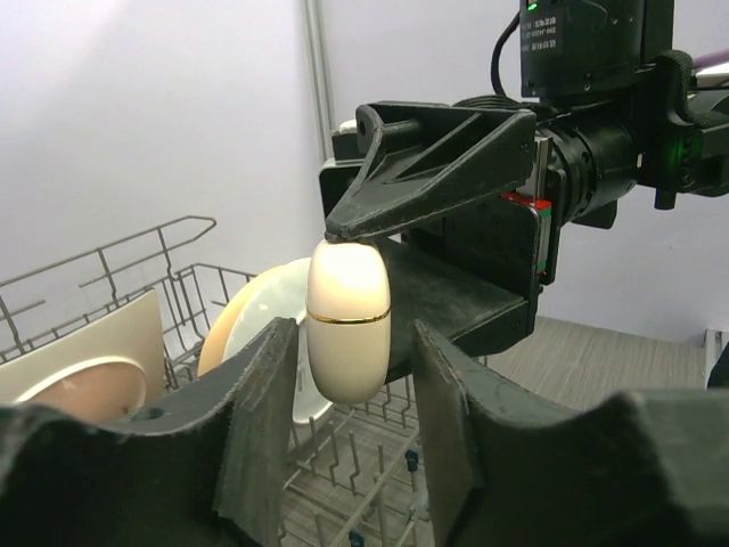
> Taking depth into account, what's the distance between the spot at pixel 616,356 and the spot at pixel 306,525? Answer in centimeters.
Approx. 49.9 cm.
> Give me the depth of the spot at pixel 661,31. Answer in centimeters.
Approx. 21.3 cm.
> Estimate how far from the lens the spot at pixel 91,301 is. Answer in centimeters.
Approx. 64.7 cm.
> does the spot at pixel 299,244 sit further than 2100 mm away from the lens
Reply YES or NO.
NO.
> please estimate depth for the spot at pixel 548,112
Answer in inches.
Approx. 8.6 in.
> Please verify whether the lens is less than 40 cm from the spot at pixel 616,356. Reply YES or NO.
NO.
